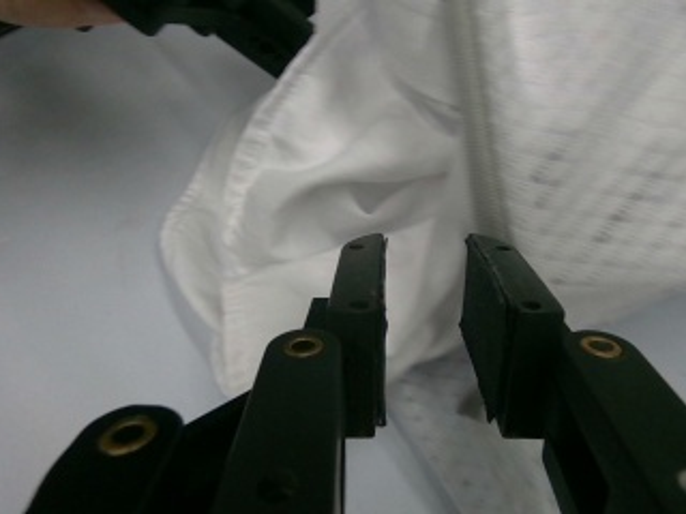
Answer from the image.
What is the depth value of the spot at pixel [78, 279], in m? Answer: 0.187
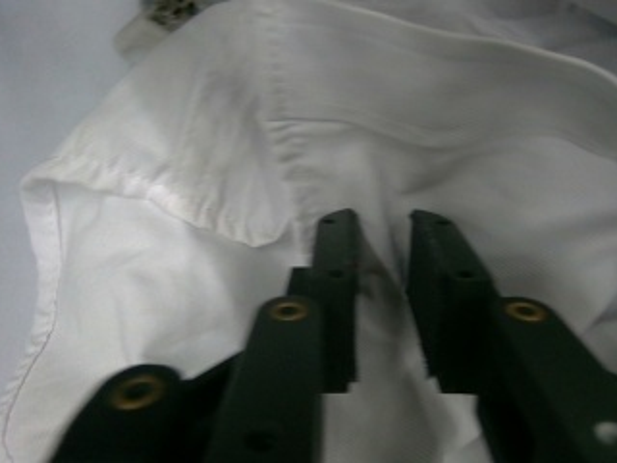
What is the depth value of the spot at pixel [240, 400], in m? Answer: 0.054
